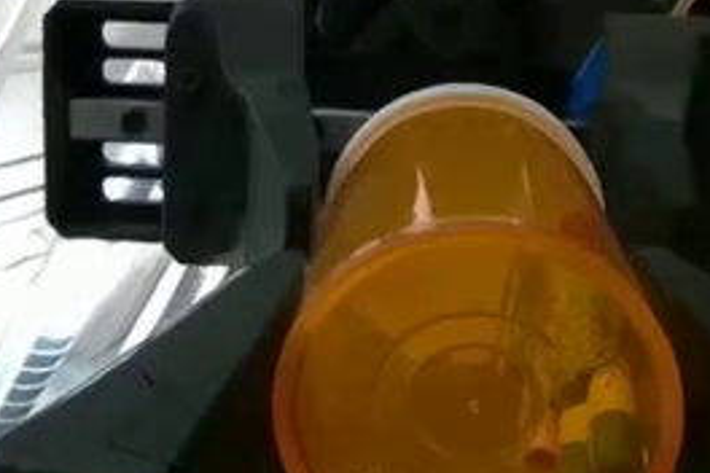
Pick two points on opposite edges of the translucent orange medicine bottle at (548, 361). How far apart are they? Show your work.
Physical size ≈ 3.6 cm
Opposite edges: (306, 296), (682, 398)
Apparent size = √((682 - 306)² + (398 - 296)²) = 390 px
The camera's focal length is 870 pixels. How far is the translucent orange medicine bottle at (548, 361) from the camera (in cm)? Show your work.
Depth = focal length · physical size / apparent size = 870 · 3.6 / 390 = 8.0 cm
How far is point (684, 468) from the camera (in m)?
0.086
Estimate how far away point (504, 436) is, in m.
0.080
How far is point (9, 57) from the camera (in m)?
3.410
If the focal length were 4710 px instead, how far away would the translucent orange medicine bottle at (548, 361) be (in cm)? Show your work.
Depth = focal length · physical size / apparent size = 4710 · 3.6 / 390 = 43.5 cm
